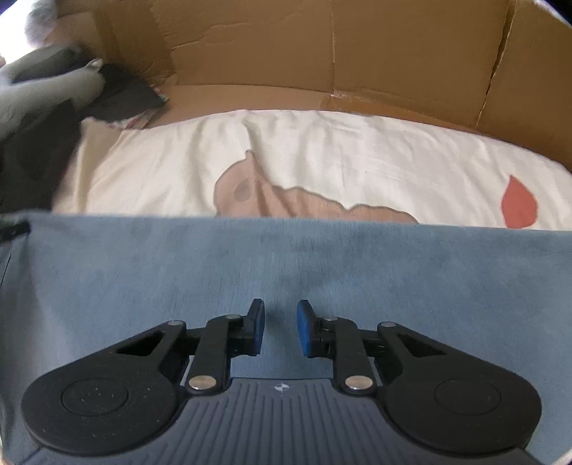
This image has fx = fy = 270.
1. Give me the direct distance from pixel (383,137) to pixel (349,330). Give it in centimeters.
25.3 cm
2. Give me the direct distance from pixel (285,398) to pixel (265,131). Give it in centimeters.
30.2 cm
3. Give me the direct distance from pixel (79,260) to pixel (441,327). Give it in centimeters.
29.8 cm
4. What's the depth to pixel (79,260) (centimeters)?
18.7 cm
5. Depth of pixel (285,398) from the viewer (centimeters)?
5.3 cm
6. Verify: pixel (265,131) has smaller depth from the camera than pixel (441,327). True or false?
false
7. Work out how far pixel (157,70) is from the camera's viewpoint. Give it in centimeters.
35.5 cm
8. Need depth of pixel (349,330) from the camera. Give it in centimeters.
8.8 cm
